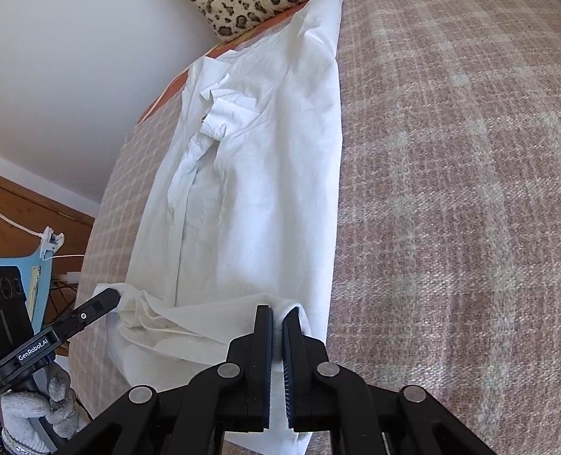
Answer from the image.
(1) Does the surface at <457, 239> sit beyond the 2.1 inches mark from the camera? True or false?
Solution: True.
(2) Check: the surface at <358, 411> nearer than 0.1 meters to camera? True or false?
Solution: True.
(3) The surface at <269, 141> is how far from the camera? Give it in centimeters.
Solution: Roughly 19.2 centimeters.
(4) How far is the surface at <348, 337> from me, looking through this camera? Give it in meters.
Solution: Roughly 0.123 meters.
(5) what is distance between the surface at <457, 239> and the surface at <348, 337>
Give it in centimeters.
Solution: Roughly 6.8 centimeters.
